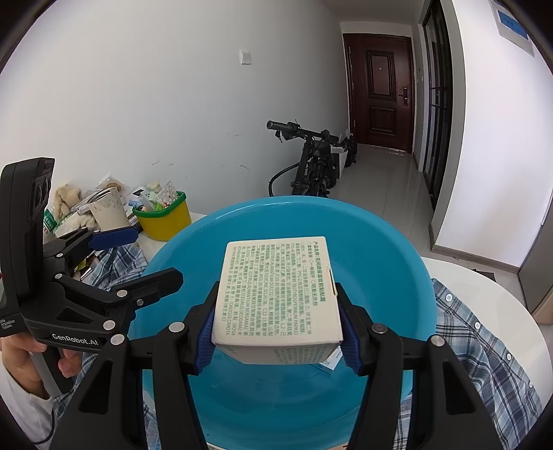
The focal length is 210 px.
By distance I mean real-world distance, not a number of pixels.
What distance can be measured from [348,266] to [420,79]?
3.50 metres

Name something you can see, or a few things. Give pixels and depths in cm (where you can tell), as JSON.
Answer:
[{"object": "white bench", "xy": [484, 287]}, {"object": "plaid shirt", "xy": [484, 346]}, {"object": "patterned paper cup", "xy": [109, 211], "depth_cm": 35.4}]

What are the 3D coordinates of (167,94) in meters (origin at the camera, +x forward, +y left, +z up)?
(0.645, 0.438, 0.552)

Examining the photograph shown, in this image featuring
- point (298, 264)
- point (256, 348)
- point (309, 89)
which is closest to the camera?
point (256, 348)

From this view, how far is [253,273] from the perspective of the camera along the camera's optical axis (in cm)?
10.2

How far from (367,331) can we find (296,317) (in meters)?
0.03

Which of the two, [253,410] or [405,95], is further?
[405,95]

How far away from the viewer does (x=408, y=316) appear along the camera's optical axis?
17.0 centimetres

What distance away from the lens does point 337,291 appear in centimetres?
9.7

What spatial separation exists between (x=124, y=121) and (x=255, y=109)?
837mm

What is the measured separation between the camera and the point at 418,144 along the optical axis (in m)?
2.56

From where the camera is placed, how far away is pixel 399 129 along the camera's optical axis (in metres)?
3.00

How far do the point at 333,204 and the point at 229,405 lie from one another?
30.7cm

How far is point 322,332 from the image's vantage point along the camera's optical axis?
78 mm

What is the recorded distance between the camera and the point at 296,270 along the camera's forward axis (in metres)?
0.10

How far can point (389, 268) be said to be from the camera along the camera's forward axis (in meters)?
0.23

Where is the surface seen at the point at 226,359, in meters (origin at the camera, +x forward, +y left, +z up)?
(0.230, 0.063, -0.162)

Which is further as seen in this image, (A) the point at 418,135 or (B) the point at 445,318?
(A) the point at 418,135
